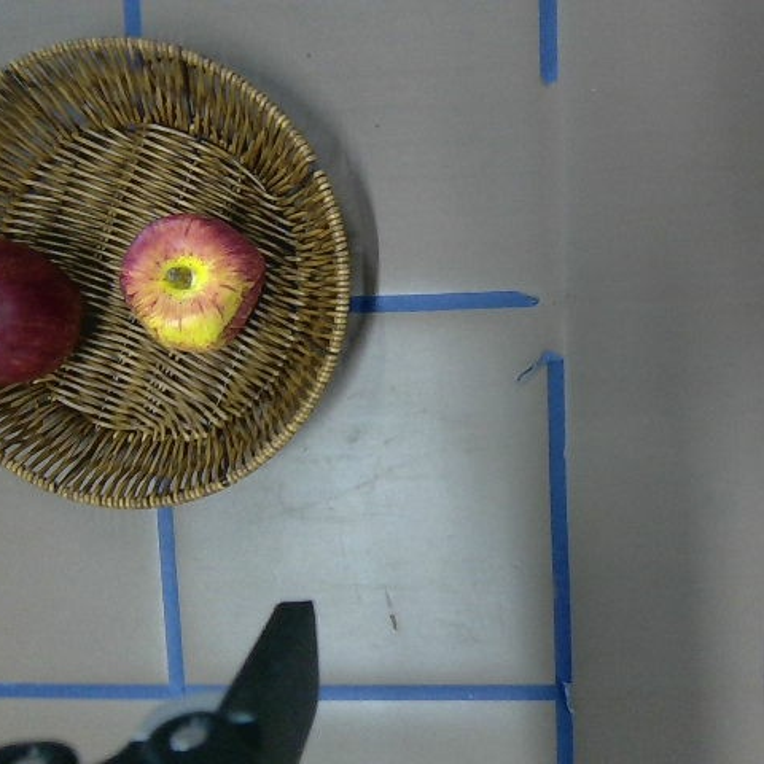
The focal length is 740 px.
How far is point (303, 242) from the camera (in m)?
0.42
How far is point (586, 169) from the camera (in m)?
0.42
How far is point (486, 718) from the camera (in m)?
0.46
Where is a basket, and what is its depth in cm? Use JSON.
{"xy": [96, 139], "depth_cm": 42.5}
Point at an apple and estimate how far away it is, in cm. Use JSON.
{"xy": [191, 279], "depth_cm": 36.9}
